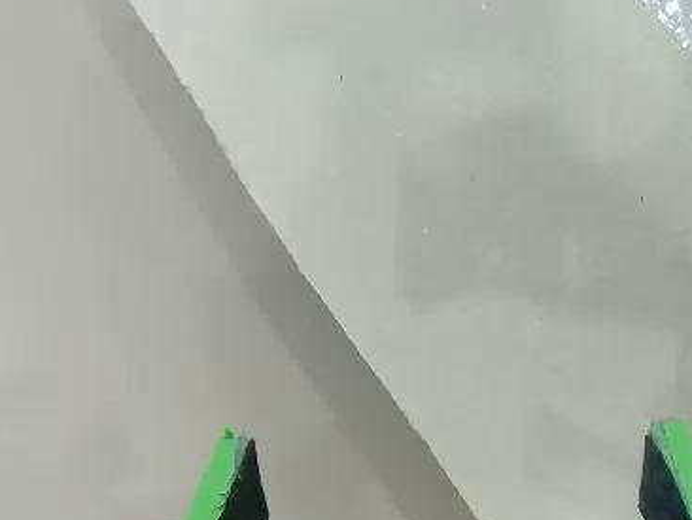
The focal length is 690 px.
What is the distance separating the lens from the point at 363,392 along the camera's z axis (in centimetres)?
24.5

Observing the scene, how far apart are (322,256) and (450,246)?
4.7cm

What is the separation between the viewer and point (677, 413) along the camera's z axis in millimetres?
149

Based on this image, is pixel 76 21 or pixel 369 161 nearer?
pixel 369 161

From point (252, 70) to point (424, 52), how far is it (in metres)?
0.07

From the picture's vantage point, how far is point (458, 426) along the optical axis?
19.3 centimetres

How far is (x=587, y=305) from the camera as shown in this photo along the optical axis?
0.521ft

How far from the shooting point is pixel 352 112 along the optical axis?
7.51 inches

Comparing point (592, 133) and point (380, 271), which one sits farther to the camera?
point (380, 271)

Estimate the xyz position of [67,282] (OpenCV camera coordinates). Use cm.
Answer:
(-12.1, 1.0, 28.1)

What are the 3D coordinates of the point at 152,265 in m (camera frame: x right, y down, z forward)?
(-0.079, 0.002, 0.271)

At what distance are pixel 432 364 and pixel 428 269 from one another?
28mm

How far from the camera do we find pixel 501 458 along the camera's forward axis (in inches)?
7.33

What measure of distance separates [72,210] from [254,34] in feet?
0.41

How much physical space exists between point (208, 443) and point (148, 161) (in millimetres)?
116

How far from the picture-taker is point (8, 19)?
306mm

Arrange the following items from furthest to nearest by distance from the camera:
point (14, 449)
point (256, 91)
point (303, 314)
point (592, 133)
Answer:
point (14, 449) → point (303, 314) → point (256, 91) → point (592, 133)

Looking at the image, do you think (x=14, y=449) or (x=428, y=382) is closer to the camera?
(x=428, y=382)

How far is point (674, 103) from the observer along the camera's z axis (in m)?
0.13

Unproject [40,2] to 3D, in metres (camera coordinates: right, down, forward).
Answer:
(-0.154, -0.125, 0.301)

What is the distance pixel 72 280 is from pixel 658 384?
0.765 ft

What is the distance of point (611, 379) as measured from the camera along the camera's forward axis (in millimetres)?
159

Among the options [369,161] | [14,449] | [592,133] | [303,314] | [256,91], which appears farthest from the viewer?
[14,449]
